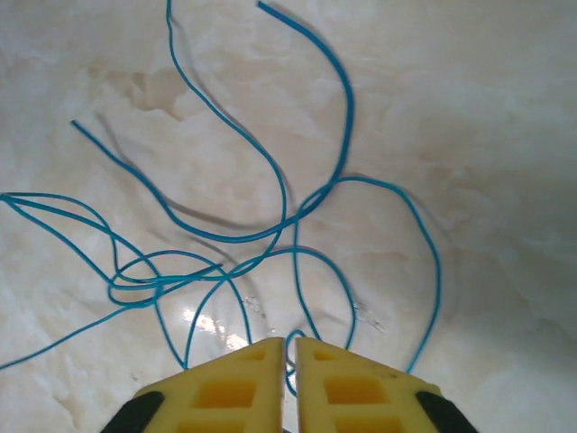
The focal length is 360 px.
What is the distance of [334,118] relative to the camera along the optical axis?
16.2 centimetres

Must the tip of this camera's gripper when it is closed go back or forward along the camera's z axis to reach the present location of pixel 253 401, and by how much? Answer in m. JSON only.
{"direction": "back", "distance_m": 0.032}

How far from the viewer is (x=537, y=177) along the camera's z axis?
134mm

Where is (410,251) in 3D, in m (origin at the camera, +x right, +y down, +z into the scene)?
(0.051, 0.013, 0.148)

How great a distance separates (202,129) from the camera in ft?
0.608

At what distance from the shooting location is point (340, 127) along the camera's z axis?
6.33 inches

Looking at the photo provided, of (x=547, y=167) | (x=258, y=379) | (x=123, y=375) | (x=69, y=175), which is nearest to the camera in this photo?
(x=258, y=379)

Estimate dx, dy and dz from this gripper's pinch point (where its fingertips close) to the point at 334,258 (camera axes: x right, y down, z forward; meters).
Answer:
(0.020, -0.018, 0.066)

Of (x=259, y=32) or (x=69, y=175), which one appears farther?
(x=69, y=175)

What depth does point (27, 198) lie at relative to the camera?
226 mm

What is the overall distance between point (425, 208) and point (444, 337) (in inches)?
2.08

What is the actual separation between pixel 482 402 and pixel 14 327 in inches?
10.48

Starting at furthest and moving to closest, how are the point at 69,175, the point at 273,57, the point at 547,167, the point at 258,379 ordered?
1. the point at 69,175
2. the point at 273,57
3. the point at 547,167
4. the point at 258,379

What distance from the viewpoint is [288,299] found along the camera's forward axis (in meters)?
0.165

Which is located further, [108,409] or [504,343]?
[108,409]

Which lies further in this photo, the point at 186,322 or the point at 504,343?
the point at 186,322

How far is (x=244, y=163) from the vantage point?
0.176 m

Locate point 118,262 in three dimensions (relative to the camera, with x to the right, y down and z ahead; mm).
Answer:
(-96, 24, 200)

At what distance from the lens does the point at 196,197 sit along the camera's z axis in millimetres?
184

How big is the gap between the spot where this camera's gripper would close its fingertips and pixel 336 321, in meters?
0.068

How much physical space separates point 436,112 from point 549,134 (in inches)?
1.65

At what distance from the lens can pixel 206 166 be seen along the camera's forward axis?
183 millimetres

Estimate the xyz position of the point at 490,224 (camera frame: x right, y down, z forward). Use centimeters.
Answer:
(8.0, 0.2, 13.9)

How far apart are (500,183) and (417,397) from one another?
108mm

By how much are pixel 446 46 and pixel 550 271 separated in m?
0.099

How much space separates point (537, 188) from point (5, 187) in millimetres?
301

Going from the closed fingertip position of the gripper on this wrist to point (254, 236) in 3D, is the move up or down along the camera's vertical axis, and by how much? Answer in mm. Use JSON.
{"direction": "up", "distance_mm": 27}
